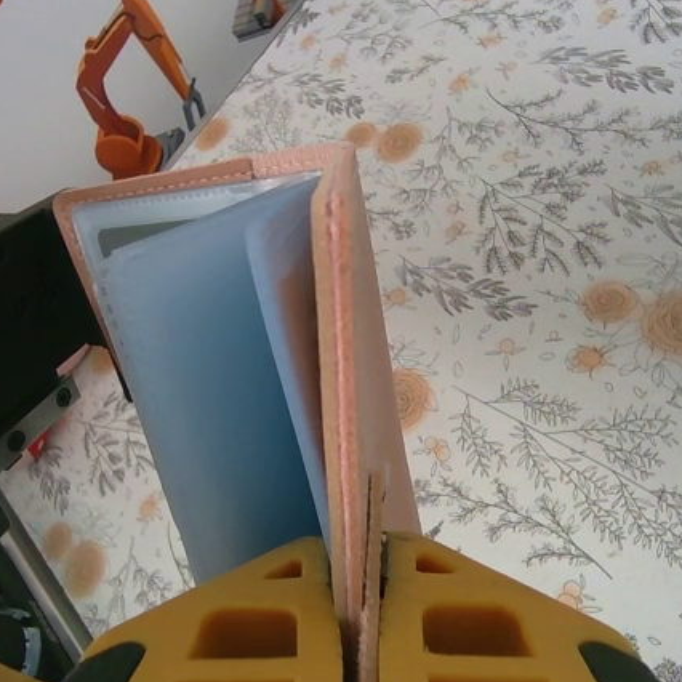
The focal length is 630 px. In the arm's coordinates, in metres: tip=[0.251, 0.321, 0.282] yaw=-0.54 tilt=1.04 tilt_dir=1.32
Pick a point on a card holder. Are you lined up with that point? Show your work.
Card holder: pixel (351, 343)
Spot straight below the gripper: (597, 653)
Error right in the image ≈ 0.013 m (measured in the arm's xy plane; from this camera angle, the point appears left of the landing spot)
Error up in the image ≈ 0.021 m
Image right, in the arm's axes = (cos(yaw), sin(yaw)) = (cos(-0.54), sin(-0.54)) = (0.858, -0.514)
Image up, in the arm's axes = (-sin(yaw), cos(yaw)) = (0.514, 0.858)
Move = error right · image right + error up · image up = 0.013 · (0.858, -0.514) + 0.021 · (0.514, 0.858) = (0.022, 0.011) m
Target = tip + move = (0.251, 0.321) + (0.022, 0.011) = (0.273, 0.332) m
Length of the move = √(0.022² + 0.011²) = 0.025 m
Lined up (within 0.02 m)? 0.025 ≥ 0.02, so no
